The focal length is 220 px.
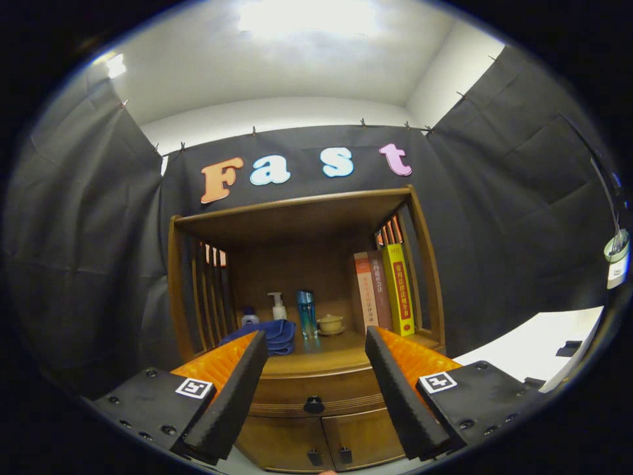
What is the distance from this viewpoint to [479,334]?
100.8cm

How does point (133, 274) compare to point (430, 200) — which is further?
point (430, 200)

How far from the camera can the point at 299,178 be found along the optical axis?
4.288ft

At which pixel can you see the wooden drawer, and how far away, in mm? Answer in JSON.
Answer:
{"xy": [315, 393], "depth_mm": 352}

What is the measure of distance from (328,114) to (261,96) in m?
1.045

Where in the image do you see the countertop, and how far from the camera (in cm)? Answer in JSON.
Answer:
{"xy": [331, 359], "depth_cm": 43.8}

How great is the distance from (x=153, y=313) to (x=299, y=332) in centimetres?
81.0

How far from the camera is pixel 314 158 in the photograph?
54.65 inches

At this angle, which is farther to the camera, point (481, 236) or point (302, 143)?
point (302, 143)

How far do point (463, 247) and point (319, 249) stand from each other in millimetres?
1059

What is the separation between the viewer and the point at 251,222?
558mm

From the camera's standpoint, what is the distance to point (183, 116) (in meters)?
2.107

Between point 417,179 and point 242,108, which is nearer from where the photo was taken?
point 417,179

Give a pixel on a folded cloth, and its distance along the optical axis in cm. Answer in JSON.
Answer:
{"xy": [272, 333], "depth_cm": 53.6}

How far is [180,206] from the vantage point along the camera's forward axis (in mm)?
1182

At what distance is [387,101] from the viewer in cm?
254.7

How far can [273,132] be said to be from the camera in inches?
59.33

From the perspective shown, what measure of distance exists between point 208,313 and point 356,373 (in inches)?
17.55

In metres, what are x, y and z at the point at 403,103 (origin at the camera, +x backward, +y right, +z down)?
(-2.556, 1.378, -2.440)

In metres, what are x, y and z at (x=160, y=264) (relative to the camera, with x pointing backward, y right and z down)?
(-1.002, -0.898, 0.167)
